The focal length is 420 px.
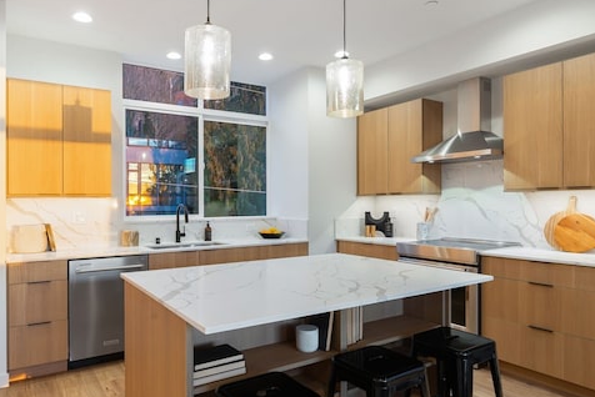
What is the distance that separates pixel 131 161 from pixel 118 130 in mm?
369

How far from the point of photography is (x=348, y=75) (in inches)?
96.5

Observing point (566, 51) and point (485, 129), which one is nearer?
point (566, 51)

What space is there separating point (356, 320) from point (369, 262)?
693 millimetres

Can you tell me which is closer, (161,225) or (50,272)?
(50,272)

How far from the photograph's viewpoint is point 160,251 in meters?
3.66

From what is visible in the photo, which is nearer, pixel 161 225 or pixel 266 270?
pixel 266 270

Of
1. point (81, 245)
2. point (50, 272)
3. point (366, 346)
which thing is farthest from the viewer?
point (81, 245)

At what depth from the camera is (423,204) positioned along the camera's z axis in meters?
4.75

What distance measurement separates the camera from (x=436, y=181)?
14.7 ft

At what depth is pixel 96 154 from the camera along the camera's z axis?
11.8ft

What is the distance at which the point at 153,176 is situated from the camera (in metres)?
4.46

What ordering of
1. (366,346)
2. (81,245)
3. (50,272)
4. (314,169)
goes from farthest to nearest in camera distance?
(314,169), (81,245), (50,272), (366,346)

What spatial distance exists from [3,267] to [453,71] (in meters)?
4.06

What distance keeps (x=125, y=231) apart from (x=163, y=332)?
8.12ft

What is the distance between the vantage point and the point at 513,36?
3.46 meters

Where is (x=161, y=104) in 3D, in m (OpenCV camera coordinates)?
(-1.52, -1.05, 4.53)

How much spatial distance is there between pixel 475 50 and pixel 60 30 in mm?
3601

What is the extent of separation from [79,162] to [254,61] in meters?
2.09

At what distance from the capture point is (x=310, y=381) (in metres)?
2.22

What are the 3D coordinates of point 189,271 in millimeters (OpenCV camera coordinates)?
(-628, 423, 2360)

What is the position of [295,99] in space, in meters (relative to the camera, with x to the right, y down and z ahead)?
(-0.03, -1.16, 4.87)

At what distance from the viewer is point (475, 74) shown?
3869 mm
